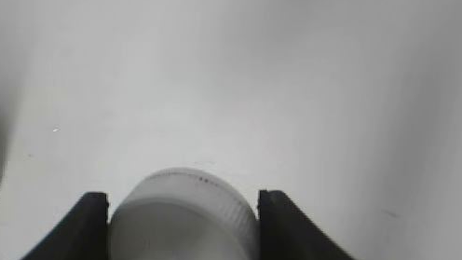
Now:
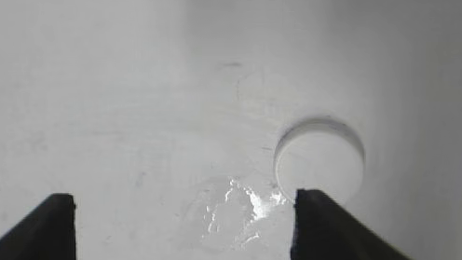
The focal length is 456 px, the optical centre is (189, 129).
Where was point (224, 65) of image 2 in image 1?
[368, 209]
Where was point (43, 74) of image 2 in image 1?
[209, 161]
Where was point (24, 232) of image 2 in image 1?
on the gripper
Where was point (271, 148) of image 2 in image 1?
out of view
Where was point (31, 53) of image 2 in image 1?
[206, 141]
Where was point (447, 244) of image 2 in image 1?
out of view
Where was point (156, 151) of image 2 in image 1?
hidden
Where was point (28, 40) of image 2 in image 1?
[210, 131]
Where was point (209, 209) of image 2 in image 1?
out of view
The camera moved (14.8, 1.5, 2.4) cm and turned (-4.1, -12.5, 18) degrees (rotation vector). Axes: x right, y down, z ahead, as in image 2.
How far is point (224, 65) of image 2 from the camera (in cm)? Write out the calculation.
In image 1: (368, 209)
Lens distortion: small
Without the rotation = (368, 209) rotated by (4.1, 12.5, -18) degrees = (506, 101)
Parallax in x = 506 - 224 = 282 px
Pixels from centre = 506 - 189 = 317 px
Depth = (focal length * move right - pixels from centre * move ahead) / parallax = (456 * 14.8 - 317 * 2.4) / 282 = (6748.8 - 760.8) / 282 = 5988 / 282 = 21.2 cm
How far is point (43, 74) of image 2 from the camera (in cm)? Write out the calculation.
In image 1: (209, 161)
Lens distortion: small
Without the rotation = (209, 161) rotated by (4.1, 12.5, -18) degrees = (314, 105)
Parallax in x = 314 - 43 = 271 px
Pixels from centre = 314 - 189 = 125 px
Depth = (focal length * move right - pixels from centre * move ahead) / parallax = (456 * 14.8 - 125 * 2.4) / 271 = (6748.8 - 300) / 271 = 6448.8 / 271 = 23.8 cm
